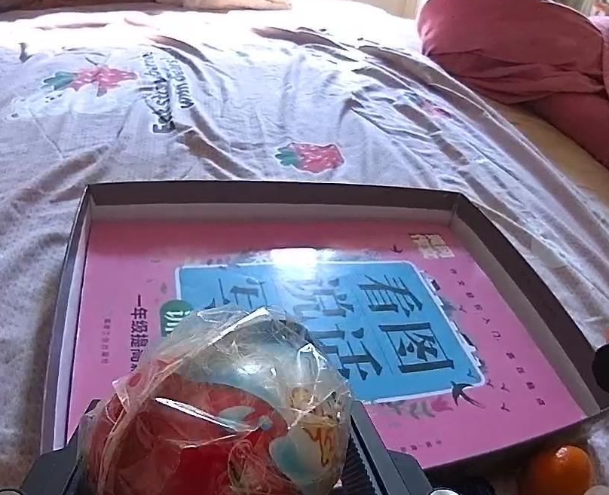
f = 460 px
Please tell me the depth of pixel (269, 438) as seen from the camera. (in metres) 0.074
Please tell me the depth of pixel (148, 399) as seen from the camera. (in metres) 0.073
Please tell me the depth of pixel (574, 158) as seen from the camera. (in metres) 0.680
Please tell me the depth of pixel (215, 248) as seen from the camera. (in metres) 0.304
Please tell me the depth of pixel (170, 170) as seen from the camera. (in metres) 0.376
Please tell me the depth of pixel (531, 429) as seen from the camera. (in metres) 0.227
